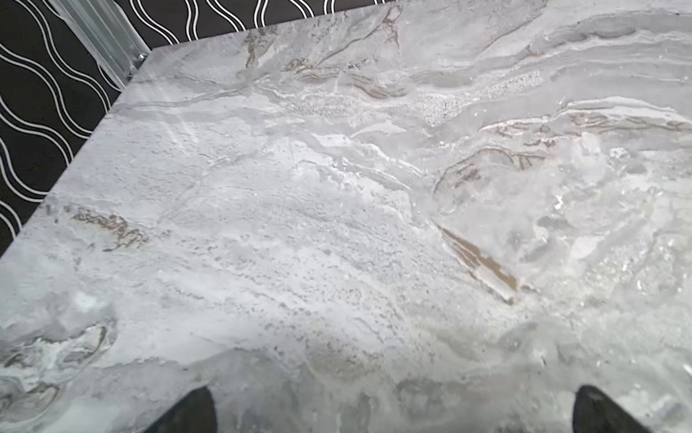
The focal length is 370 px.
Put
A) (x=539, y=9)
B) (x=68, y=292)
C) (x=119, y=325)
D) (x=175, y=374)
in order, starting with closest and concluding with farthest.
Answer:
(x=175, y=374) → (x=119, y=325) → (x=68, y=292) → (x=539, y=9)

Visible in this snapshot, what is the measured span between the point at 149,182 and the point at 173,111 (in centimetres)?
7.9

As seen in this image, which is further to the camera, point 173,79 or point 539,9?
point 173,79

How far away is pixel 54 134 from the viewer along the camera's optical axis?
1.273 feet

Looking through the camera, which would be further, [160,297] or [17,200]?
[17,200]

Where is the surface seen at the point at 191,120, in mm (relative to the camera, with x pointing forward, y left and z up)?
(311, 120, 72)

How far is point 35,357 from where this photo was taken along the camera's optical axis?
20.8cm

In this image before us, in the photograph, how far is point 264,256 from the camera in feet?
0.680

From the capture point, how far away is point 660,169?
6.62 inches

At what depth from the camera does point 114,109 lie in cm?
35.3

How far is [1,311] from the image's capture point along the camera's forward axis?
0.235 meters

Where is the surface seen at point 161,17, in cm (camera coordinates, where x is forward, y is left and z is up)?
(43.8, 20.2, 20.9)

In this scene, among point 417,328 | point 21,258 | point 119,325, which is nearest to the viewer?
point 417,328

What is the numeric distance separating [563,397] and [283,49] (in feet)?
1.088

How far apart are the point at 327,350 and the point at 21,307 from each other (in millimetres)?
182

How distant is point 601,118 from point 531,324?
0.134 meters

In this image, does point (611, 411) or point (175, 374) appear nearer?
point (611, 411)

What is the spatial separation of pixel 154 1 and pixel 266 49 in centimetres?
16.4

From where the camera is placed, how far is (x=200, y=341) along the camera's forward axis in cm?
18.7

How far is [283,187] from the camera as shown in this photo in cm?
23.5

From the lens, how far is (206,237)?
0.228 metres

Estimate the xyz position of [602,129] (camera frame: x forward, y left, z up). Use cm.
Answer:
(19.4, -15.0, 4.7)

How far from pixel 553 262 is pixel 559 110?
0.345 ft
